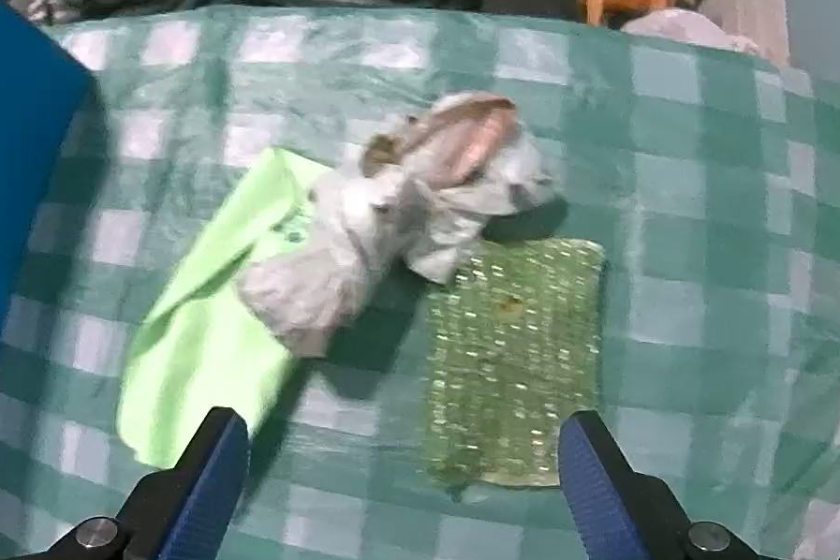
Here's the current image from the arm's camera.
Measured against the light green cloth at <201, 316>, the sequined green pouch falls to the right in the image.
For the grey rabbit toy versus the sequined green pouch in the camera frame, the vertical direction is up.
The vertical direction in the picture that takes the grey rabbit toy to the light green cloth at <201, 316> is down.
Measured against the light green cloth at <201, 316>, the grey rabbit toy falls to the right in the image.
